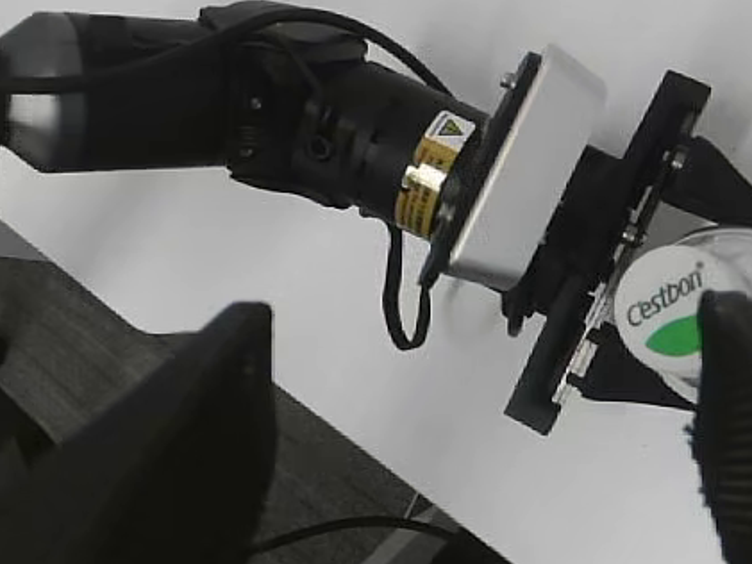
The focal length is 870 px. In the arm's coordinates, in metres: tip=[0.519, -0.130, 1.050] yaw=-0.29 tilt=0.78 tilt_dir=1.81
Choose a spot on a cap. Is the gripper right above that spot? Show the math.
Cap: pixel (672, 313)
Going straight down, the gripper lands at: (674, 370)
Gap right in the image ≈ 0.001 m
Gap up in the image ≈ 0.014 m
Image right, in the arm's axes = (cos(yaw), sin(yaw)) = (cos(-0.29), sin(-0.29)) = (0.958, -0.286)
Image up, in the arm's axes = (-sin(yaw), cos(yaw)) = (0.286, 0.958)
Move = gap right × image right + gap up × image up = 0.001 × (0.958, -0.286) + 0.014 × (0.286, 0.958) = (0.005, 0.013) m
Goal = tip + move = (0.519, -0.130) + (0.005, 0.013) = (0.524, -0.117) m
Distance to move = √(0.005² + 0.013²) = 0.014 m
Lined up (within 0.02 m)? 0.014 < 0.02, so yes
